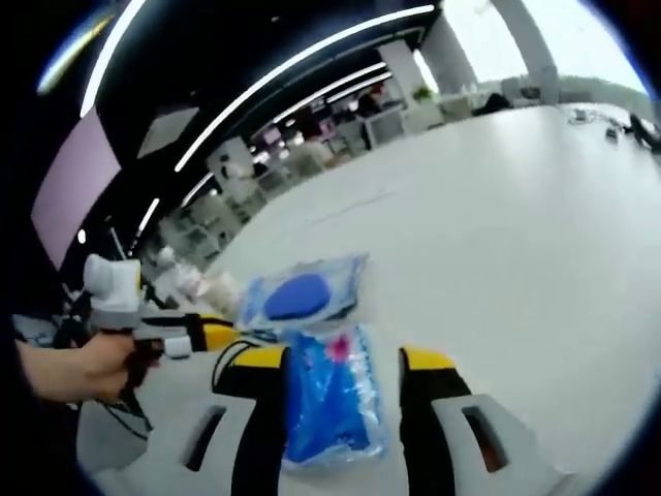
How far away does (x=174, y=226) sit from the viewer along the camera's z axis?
382.4 centimetres

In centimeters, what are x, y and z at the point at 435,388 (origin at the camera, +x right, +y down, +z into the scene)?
(3.3, 4.7, 6.1)

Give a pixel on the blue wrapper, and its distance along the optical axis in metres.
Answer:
[331, 398], 0.144 metres

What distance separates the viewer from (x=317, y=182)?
93.4 centimetres

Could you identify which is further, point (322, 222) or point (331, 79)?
point (331, 79)

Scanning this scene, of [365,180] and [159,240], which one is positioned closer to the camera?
[365,180]

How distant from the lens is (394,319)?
0.202 metres

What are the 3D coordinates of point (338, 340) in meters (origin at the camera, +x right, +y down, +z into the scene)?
(-0.003, 0.086, 0.203)

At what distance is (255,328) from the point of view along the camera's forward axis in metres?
0.286

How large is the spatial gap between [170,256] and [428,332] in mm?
410

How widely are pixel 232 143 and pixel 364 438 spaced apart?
5.135 m

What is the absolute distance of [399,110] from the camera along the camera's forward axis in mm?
1799

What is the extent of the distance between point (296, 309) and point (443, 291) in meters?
0.177

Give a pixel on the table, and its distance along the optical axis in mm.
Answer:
(496, 227), 219 mm

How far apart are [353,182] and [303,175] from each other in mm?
1965

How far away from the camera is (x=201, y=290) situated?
322mm

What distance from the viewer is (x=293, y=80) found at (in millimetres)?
3727

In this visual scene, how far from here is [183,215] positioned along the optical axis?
395.5 cm

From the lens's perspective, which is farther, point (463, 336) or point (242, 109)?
point (242, 109)
